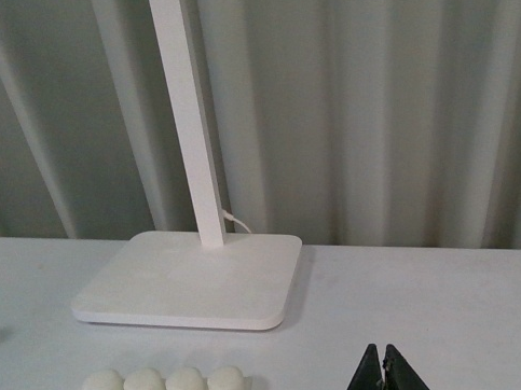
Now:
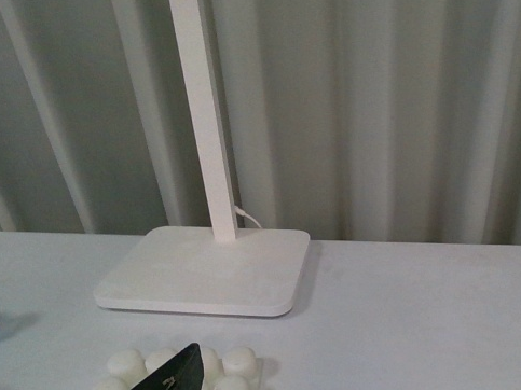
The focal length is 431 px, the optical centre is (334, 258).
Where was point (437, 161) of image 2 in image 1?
[434, 161]
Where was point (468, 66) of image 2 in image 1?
[467, 62]
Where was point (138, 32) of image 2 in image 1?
[117, 26]
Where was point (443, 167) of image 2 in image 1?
[441, 168]
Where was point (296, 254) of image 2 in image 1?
[287, 262]
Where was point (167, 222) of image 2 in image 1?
[153, 226]
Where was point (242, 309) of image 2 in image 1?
[229, 323]
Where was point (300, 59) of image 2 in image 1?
[290, 55]
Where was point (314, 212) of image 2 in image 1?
[306, 215]
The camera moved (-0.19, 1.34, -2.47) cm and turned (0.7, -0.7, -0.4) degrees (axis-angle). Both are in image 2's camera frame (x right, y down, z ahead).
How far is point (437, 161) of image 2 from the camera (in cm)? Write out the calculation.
Match in image 1: (434, 161)
Lens distortion: small
With the camera's turn undone = (434, 161) rotated by (-0.7, 0.7, 0.4) degrees = (440, 167)
Parallax in y = 167 - 161 = 6 px, too small to triangulate
Depth by eye ≈ 56.5 cm
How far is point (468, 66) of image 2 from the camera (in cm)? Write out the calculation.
Match in image 1: (467, 62)
Lens distortion: small
With the camera's turn undone = (467, 62) rotated by (-0.7, 0.7, 0.4) degrees = (473, 69)
Parallax in x = 473 - 468 = 5 px, too small to triangulate
Depth by eye ≈ 49.5 cm
